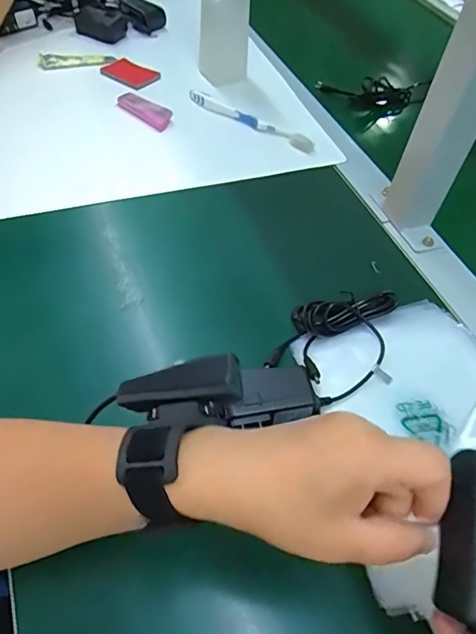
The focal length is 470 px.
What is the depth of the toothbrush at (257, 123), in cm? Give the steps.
Edge pixels: (189, 94), (314, 148)
Real size parallel to the image plane: about 17.6 cm
Apparent size = sqrt((314 - 189)^2 + (148 - 94)^2) = 136 px
Distance = focal length * real size / apparent size = 470 * 17.6 / 136 = 60.8 cm
